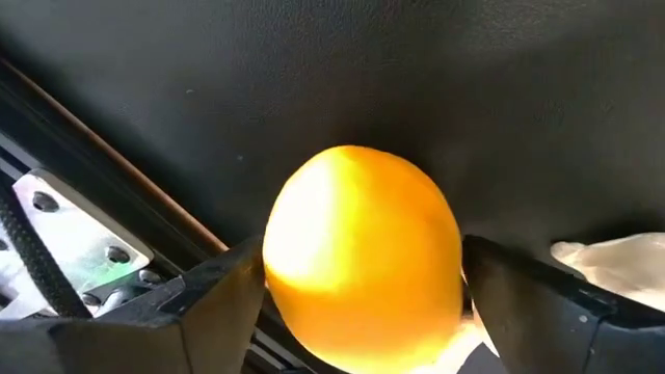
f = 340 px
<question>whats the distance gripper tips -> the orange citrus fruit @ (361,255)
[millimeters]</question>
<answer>24</answer>
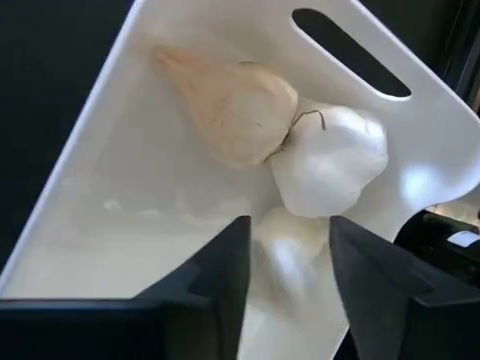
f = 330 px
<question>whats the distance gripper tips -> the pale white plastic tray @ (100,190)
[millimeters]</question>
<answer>98</answer>
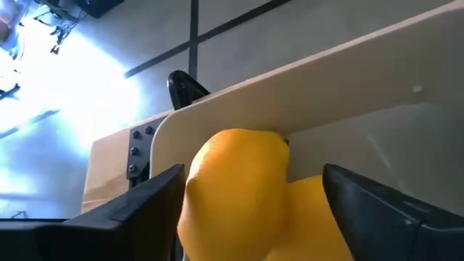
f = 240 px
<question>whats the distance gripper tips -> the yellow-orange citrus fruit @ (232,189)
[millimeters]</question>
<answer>13</answer>
